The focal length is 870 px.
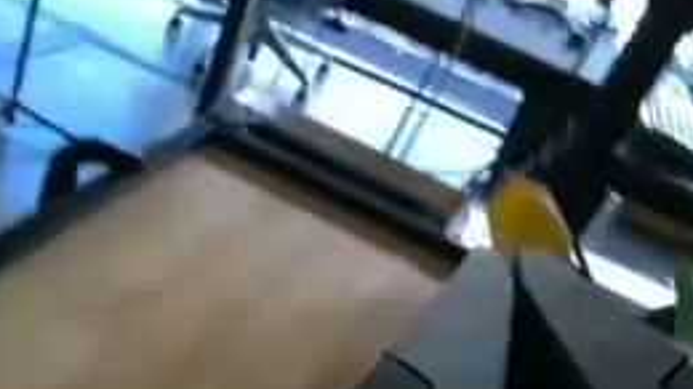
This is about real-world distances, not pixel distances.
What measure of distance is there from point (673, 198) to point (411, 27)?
0.459 m

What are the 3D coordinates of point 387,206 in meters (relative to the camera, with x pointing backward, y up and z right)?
(-0.970, -0.012, 0.049)

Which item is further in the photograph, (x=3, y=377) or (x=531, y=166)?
(x=531, y=166)

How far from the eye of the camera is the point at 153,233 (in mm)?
798

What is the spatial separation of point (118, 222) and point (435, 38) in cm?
61.9

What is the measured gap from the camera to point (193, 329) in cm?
70.3

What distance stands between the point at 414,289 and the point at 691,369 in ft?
2.633

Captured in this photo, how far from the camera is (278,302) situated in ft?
2.535

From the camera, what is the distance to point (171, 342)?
683 millimetres

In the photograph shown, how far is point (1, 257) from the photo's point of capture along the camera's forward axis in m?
0.691

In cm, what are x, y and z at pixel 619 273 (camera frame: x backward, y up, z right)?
(-104.8, -9.7, 34.0)

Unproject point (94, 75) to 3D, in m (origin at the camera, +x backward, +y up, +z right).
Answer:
(-3.066, 0.416, -0.865)

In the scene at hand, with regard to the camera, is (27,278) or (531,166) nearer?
(27,278)

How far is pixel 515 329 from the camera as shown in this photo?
89mm

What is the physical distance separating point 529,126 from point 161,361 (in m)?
0.747

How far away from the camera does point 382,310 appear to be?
818 millimetres

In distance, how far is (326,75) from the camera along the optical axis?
3.549 meters

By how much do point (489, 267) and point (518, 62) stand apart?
1164 mm

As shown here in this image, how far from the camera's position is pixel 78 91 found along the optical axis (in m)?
2.934

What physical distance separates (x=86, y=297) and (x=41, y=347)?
0.229 feet
